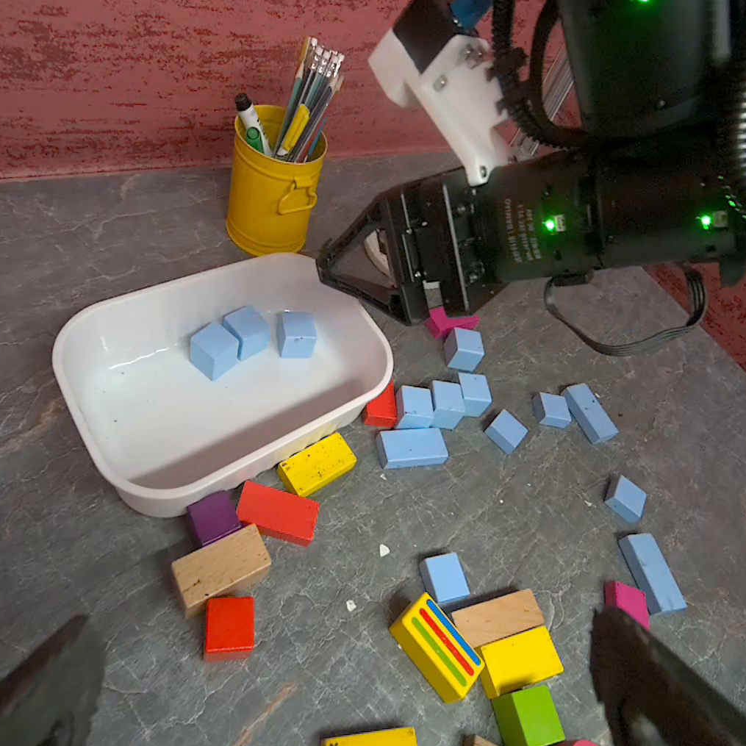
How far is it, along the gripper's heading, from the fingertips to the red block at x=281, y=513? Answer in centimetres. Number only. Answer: 22.1
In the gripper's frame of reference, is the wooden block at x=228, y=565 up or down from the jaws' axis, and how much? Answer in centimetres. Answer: down by 17.7
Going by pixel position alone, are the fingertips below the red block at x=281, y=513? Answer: yes
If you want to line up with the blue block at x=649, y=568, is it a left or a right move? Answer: right
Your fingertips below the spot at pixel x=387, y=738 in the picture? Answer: no
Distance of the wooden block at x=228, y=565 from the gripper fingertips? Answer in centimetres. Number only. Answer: 25.9
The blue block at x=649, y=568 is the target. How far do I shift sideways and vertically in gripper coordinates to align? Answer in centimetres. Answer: right by 26.4, then down by 26.2
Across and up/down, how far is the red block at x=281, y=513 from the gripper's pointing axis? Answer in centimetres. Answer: left by 4.9, then down by 18.1
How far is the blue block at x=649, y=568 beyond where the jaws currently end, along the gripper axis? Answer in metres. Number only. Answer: 0.244
